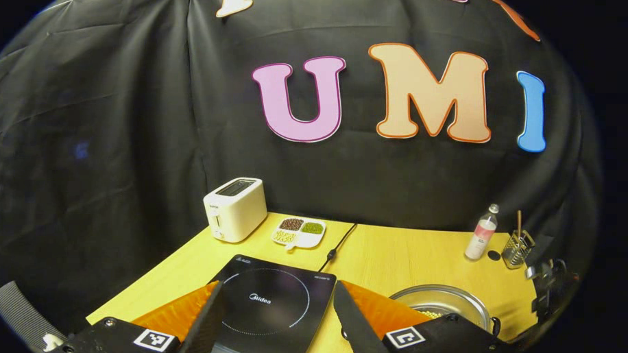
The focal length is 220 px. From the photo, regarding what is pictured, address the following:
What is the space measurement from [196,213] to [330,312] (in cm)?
69.5

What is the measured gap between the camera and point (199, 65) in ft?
2.134

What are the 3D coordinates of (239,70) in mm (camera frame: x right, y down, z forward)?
(-230, -411, 623)

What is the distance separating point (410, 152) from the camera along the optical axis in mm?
582

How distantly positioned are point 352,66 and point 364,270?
611 mm

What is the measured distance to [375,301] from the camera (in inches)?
4.37

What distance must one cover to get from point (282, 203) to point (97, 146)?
691mm

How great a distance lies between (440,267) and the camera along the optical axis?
0.472 m

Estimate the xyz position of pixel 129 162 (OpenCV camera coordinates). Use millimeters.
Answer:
(-602, -69, 533)

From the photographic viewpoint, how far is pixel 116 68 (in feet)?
1.374

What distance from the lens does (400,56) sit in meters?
0.477

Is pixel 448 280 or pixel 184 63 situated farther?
pixel 184 63

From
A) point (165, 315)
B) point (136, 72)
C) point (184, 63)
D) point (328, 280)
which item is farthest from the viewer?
point (184, 63)

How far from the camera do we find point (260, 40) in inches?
22.29

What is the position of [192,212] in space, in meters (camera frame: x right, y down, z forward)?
(-0.489, 0.162, 0.781)

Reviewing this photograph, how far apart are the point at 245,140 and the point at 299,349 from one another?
2.264 feet

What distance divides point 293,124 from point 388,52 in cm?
37.8

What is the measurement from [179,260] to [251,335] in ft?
1.265

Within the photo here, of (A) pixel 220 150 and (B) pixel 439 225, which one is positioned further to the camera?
(A) pixel 220 150

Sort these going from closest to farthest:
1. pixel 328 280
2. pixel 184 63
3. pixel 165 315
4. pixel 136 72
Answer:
pixel 165 315 → pixel 328 280 → pixel 136 72 → pixel 184 63

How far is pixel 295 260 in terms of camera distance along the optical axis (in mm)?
546

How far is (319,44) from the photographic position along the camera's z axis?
53.2cm
